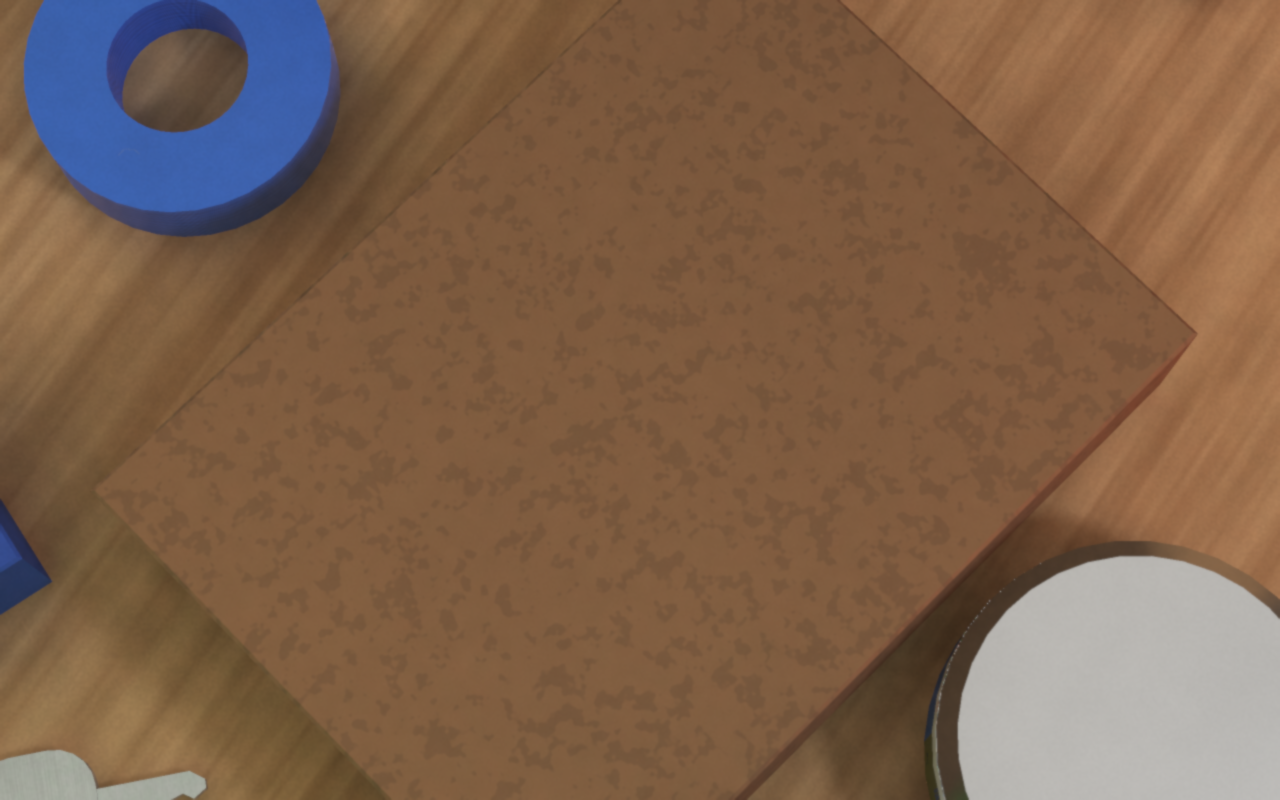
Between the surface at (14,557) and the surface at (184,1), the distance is 0.134 meters.
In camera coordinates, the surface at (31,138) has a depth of 0.631 meters.
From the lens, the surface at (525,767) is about 0.550 meters away.
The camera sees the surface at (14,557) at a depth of 0.577 meters.
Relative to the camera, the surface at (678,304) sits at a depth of 0.572 meters.
